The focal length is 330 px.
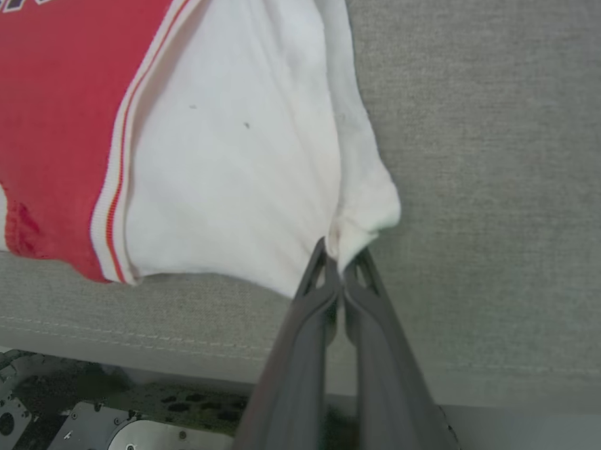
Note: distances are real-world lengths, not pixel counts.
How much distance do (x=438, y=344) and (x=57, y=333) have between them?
18.9 centimetres

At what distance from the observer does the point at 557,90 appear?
0.381 feet

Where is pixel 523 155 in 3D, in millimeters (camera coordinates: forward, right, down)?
(117, 85, -27)

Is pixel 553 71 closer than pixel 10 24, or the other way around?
pixel 553 71

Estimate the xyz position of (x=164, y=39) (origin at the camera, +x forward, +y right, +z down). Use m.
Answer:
(0.148, -0.059, -0.081)

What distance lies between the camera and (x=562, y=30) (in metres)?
0.12

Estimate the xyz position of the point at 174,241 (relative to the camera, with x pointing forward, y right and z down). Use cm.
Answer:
(15.3, -5.6, 0.7)

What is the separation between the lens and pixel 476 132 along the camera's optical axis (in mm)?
122

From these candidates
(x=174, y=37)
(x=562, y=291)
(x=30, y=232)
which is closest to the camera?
(x=562, y=291)

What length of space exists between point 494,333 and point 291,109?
118 millimetres

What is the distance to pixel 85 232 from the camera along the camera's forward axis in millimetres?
164

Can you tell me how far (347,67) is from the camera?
0.434 feet

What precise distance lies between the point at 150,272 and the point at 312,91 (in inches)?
4.31

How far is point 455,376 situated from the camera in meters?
0.13

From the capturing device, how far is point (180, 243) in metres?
0.15

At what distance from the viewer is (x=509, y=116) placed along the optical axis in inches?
4.70

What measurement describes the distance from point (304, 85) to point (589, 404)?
0.17 metres

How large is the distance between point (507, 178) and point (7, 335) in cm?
26.3

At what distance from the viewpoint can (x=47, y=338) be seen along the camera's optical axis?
0.601 ft

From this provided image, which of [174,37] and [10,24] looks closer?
[174,37]

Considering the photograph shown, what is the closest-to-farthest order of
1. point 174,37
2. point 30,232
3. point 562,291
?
point 562,291, point 174,37, point 30,232

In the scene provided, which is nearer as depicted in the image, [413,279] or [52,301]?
[413,279]
